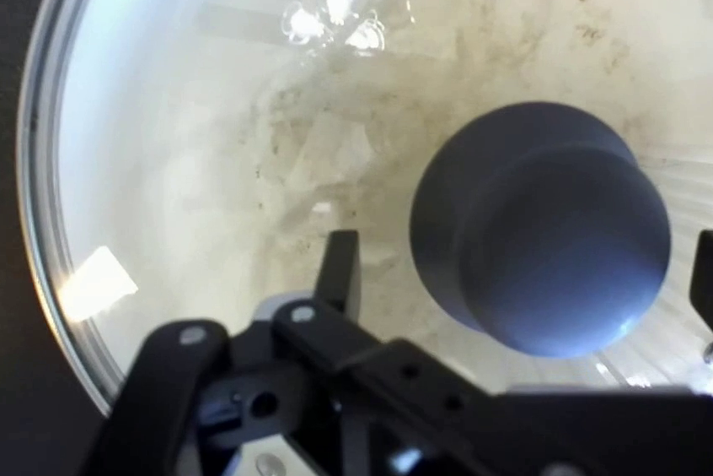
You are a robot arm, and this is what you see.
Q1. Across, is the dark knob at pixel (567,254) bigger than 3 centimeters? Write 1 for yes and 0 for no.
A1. 1

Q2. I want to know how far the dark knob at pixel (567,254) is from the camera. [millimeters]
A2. Depth: 141 millimeters.

